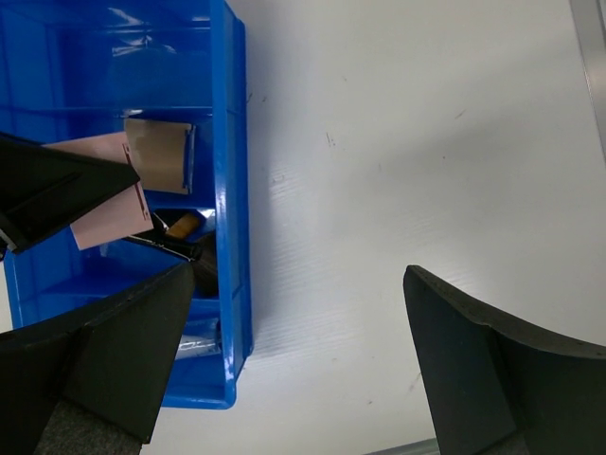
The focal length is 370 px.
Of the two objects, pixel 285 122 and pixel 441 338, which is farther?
pixel 285 122

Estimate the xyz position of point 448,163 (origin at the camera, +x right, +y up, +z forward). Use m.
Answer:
(0.129, 0.058, 0.351)

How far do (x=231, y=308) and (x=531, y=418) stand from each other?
0.867 feet

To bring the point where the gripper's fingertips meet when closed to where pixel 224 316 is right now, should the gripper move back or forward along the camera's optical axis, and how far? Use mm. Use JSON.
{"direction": "forward", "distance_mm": 155}

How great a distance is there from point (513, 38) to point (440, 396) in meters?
0.340

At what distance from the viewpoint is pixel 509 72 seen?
333mm

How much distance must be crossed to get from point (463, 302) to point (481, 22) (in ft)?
1.057

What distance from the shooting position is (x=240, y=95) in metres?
0.342

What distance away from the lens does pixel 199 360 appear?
0.366 meters

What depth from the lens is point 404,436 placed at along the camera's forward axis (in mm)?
404

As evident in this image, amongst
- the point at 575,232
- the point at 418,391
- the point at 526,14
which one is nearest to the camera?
the point at 526,14

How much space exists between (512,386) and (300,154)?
1.018 feet

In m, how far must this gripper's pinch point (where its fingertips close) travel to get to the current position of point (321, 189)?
0.222

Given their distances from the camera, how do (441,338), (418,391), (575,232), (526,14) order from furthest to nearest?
(418,391) > (575,232) > (526,14) > (441,338)

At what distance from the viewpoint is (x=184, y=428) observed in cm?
42.4

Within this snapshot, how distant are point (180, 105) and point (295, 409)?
34.1 centimetres

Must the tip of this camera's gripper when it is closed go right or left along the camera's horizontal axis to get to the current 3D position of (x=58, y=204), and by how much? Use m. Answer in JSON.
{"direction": "left", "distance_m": 0.152}

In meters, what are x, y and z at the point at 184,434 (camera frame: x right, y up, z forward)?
(-0.147, -0.242, 0.425)

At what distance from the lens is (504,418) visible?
0.237 ft

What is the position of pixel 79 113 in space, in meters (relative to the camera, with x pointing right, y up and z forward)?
(-0.229, 0.110, 0.362)

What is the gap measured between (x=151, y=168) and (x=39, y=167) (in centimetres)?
13.9

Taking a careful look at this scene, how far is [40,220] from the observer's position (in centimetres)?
22.5

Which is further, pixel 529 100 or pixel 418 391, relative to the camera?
pixel 418 391

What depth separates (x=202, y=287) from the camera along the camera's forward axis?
34.3cm

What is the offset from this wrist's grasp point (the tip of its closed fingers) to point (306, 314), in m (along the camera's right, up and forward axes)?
(0.000, -0.074, 0.238)

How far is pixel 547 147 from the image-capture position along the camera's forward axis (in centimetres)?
34.1
